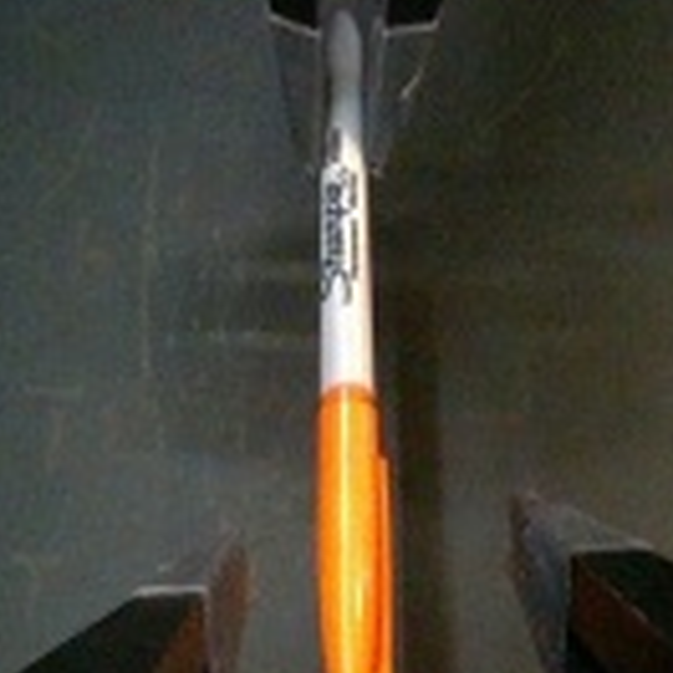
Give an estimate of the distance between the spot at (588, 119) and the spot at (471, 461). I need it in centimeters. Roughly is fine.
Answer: 9 cm.
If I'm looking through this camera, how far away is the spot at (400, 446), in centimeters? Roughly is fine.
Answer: 22 cm.
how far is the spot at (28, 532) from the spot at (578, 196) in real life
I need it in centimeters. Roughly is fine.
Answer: 17 cm.
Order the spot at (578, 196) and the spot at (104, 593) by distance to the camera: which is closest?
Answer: The spot at (104, 593).
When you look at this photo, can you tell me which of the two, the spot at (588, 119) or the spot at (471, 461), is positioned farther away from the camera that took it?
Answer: The spot at (588, 119).
